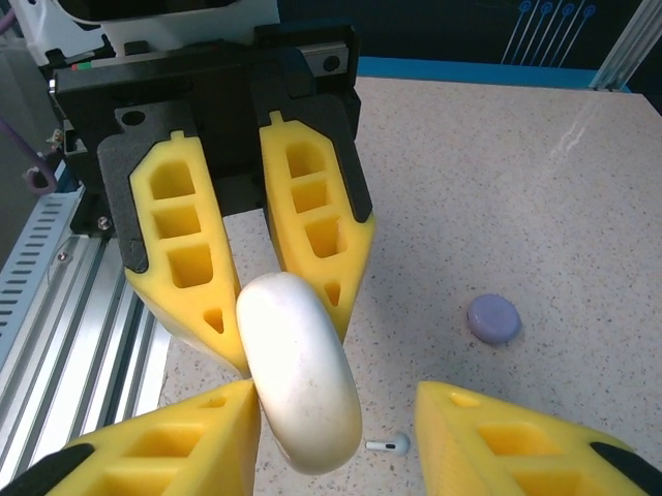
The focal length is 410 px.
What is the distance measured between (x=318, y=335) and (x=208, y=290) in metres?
0.033

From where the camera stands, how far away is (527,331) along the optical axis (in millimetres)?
397

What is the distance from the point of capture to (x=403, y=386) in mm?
354

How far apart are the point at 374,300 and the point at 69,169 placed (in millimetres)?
382

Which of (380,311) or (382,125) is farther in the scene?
(382,125)

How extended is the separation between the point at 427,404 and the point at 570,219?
49.9cm

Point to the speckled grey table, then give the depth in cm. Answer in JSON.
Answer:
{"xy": [538, 155], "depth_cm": 56.4}

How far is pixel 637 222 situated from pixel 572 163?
4.52 inches

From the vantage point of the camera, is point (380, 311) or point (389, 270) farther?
point (389, 270)

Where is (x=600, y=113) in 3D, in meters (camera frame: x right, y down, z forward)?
(0.431, -0.224, 0.644)

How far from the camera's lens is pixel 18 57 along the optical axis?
22.43 inches

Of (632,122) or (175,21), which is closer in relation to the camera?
(175,21)

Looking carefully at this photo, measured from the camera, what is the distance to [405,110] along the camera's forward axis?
0.600 metres

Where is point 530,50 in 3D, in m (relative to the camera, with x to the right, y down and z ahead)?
(0.350, -0.358, 0.710)

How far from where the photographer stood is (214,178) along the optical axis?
0.151 m

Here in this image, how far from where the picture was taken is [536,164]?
551 millimetres

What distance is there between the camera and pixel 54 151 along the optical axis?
453 mm

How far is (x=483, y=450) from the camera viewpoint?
0.061m
